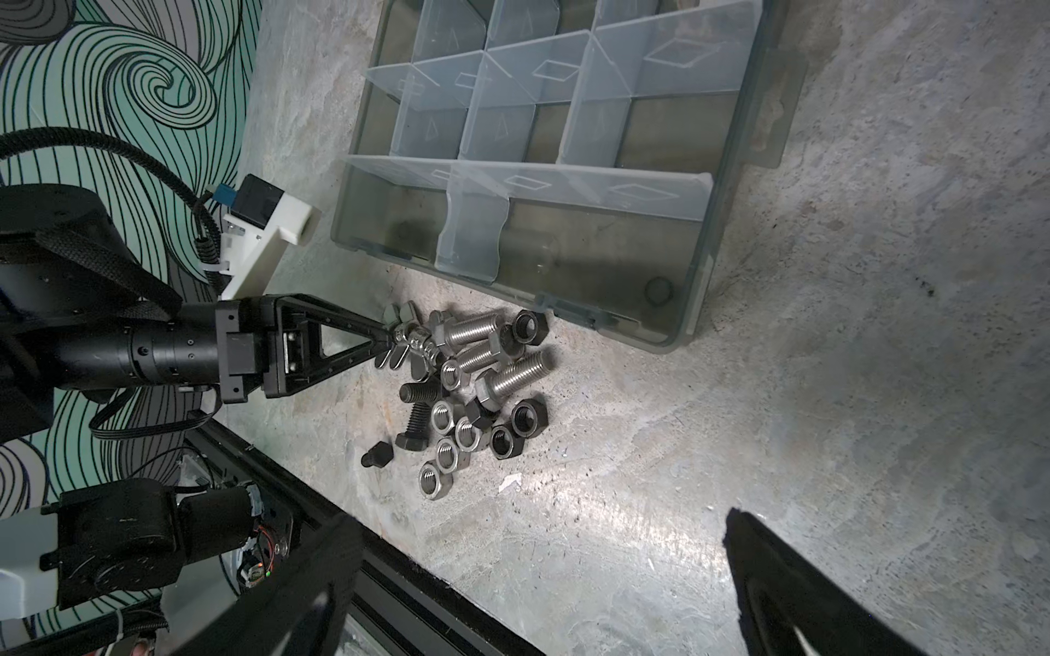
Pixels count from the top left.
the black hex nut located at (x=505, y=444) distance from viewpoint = 24.8 cm.
